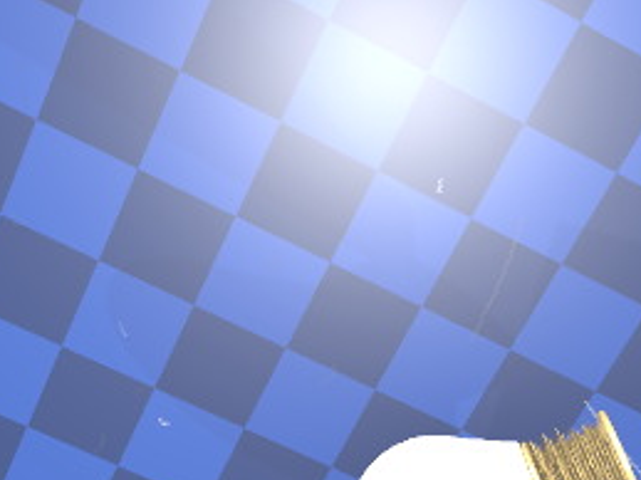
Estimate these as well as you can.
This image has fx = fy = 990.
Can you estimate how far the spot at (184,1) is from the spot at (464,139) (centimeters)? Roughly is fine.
5
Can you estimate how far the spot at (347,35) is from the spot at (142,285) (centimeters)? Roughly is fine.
6
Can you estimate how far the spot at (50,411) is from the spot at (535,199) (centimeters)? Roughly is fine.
11
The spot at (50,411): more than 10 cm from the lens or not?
Yes
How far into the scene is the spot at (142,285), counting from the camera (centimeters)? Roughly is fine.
19
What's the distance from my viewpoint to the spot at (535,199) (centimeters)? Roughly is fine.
18
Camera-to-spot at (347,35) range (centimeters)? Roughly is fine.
18
